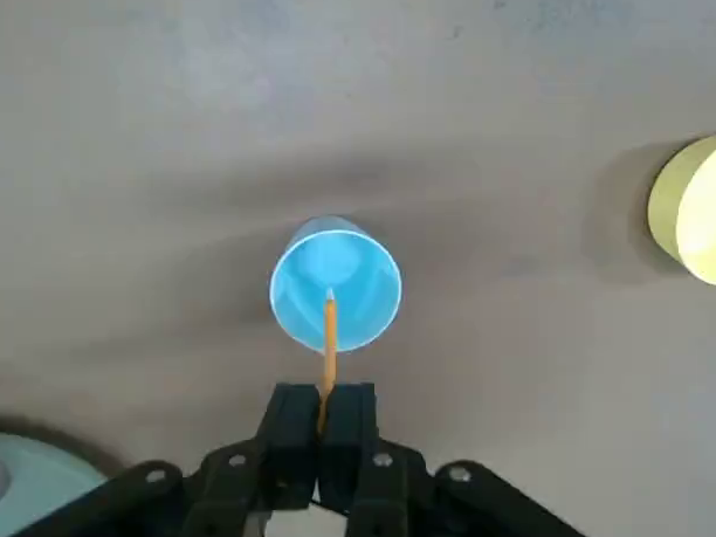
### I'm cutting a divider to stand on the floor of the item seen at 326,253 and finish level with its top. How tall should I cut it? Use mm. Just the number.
76

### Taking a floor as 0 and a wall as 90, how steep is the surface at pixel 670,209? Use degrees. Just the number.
76

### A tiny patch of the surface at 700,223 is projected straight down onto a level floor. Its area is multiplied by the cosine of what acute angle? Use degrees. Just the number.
6

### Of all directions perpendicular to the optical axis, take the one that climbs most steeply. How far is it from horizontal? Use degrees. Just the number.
21

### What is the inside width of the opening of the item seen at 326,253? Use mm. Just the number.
72

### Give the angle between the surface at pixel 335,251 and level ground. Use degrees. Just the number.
3

